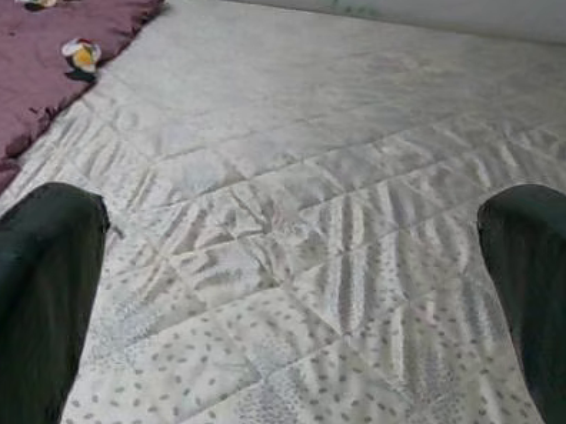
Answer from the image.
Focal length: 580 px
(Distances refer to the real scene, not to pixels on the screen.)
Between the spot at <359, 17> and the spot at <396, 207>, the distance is 79.8 centimetres.
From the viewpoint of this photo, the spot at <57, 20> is 111.0 centimetres away.
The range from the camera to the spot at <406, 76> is 115.7 centimetres.
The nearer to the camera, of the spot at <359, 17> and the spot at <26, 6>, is the spot at <26, 6>.
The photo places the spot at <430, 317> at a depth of 63.8 centimetres.
